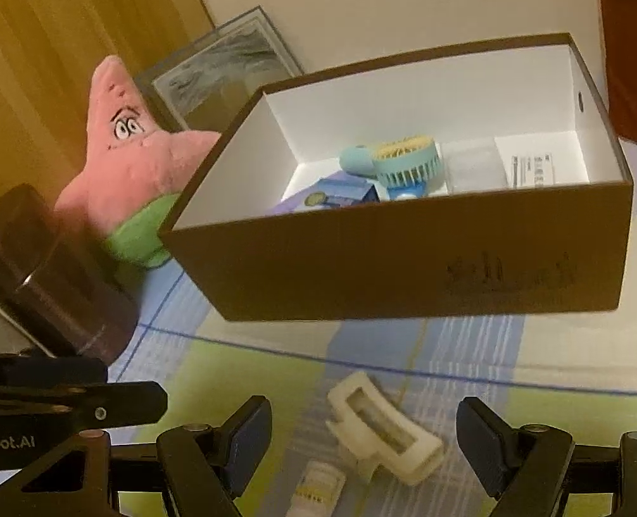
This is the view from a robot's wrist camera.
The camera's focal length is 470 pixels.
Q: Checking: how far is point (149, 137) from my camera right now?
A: 0.506 m
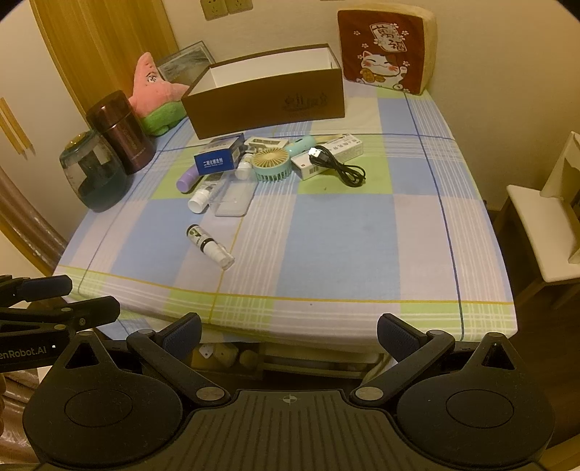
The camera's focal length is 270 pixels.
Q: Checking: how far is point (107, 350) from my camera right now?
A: 0.071 m
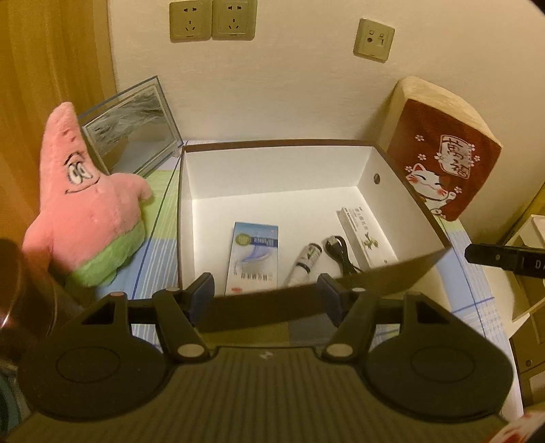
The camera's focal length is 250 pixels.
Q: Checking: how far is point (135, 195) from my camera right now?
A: 0.341 m
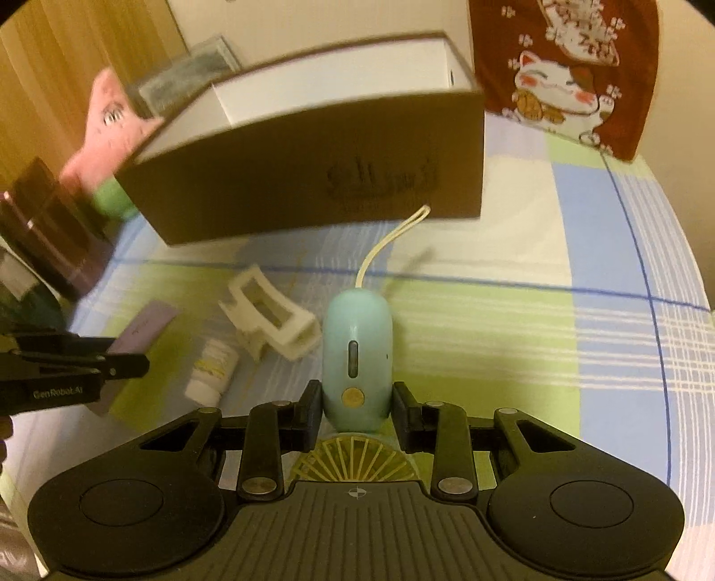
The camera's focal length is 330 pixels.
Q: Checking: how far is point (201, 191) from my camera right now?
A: 0.270 m
